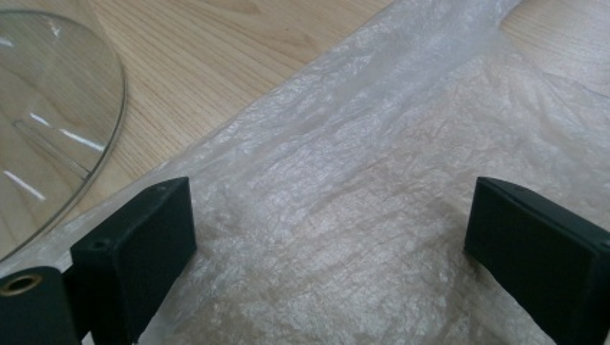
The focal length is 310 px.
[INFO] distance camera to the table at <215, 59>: 136 mm
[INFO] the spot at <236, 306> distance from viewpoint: 89 mm
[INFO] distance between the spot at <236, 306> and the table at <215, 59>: 101 mm
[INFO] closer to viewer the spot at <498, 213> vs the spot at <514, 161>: the spot at <498, 213>
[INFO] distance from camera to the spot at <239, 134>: 117 mm
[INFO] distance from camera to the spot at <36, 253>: 96 mm
